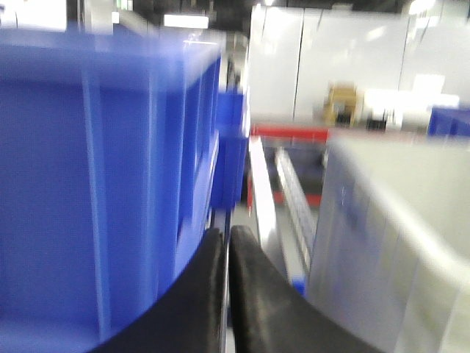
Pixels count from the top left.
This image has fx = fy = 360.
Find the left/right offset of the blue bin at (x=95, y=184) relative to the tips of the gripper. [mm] Estimate: 65 mm to the left.
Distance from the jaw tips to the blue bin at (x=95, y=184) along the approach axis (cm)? About 7 cm along the axis.
